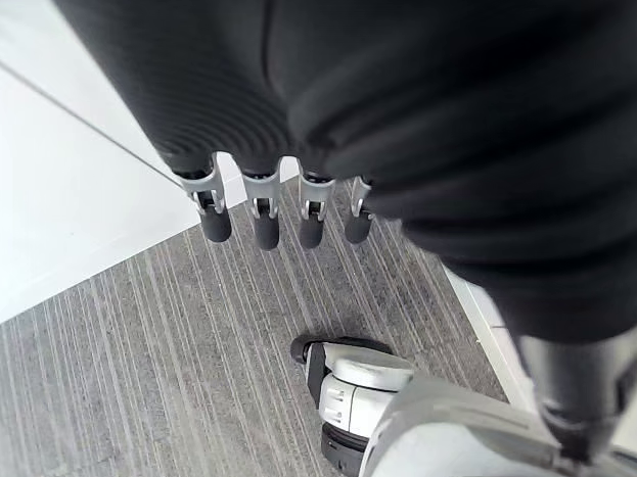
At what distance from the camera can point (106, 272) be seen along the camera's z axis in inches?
28.38

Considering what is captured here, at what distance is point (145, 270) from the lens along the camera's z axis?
696 millimetres

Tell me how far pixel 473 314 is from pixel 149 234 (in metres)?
0.66

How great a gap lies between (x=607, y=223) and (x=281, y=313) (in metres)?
0.57

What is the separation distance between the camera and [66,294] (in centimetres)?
73.6

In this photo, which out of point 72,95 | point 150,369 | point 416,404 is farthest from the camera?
point 150,369

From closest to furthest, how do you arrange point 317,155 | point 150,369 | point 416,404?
point 317,155, point 416,404, point 150,369

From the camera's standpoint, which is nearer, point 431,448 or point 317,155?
point 317,155

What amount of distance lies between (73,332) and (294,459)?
0.57 m

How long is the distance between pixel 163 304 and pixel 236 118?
0.69 metres

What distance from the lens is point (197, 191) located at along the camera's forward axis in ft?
0.43

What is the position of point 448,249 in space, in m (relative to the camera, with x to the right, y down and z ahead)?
(0.033, 0.003, 0.077)

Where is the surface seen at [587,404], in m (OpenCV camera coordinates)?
(0.088, 0.054, 0.096)

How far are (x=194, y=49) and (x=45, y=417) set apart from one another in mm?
951

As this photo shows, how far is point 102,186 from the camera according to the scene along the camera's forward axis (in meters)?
0.54

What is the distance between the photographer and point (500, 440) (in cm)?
12.1

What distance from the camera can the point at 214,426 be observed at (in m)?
0.58

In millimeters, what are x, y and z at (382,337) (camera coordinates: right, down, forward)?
(113, 173, 534)

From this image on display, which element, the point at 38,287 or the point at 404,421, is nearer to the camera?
the point at 404,421

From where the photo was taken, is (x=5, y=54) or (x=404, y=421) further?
(x=5, y=54)

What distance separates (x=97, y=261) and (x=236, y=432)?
481 mm

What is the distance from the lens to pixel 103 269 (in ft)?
2.39

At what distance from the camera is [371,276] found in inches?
22.04
